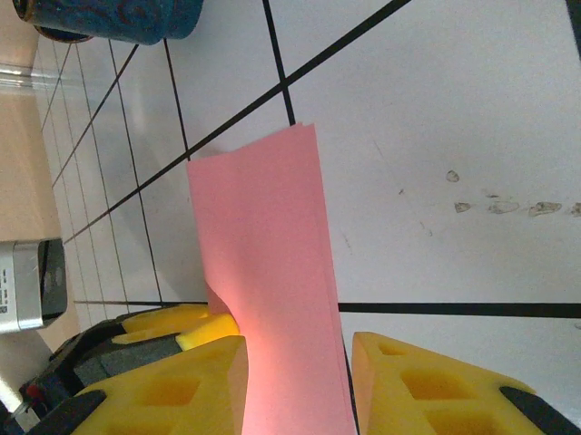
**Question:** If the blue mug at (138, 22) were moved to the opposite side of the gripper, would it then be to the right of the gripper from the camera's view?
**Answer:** Yes

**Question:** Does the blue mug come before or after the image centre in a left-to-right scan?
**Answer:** Before

